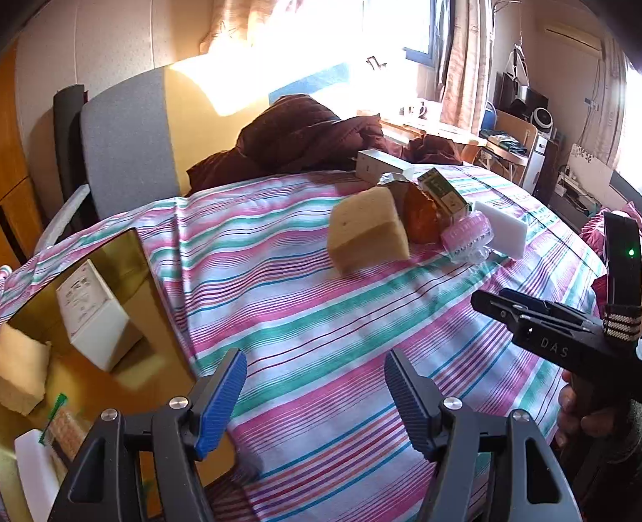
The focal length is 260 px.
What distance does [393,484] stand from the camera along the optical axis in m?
0.105

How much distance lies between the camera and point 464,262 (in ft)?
0.912

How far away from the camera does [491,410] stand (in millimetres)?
136

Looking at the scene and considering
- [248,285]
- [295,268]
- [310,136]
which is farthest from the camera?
[310,136]

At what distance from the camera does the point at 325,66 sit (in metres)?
0.789

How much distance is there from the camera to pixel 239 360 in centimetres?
10.3

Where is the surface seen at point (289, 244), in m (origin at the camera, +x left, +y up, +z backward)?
(0.034, 0.018, -0.274)

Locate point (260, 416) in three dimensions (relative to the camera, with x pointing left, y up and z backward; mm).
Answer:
(38, -98, -138)

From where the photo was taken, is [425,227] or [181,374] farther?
[425,227]

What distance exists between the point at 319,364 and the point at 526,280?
11.47 inches

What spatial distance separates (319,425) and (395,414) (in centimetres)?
5.1

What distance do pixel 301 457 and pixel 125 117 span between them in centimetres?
101.5

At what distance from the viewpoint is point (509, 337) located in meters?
0.190

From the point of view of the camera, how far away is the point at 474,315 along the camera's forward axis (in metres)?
0.212

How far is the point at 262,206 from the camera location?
348 millimetres

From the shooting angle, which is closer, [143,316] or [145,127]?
[143,316]

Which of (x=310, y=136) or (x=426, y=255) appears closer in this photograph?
(x=426, y=255)

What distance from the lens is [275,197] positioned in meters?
0.371

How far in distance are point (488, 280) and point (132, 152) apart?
1.013 metres

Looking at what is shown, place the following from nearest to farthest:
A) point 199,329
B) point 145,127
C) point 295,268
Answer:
point 199,329
point 295,268
point 145,127

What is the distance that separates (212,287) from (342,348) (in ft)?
0.423

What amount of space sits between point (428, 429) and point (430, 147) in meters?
0.690

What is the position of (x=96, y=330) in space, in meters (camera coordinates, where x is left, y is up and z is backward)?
(0.158, -0.044, -0.124)
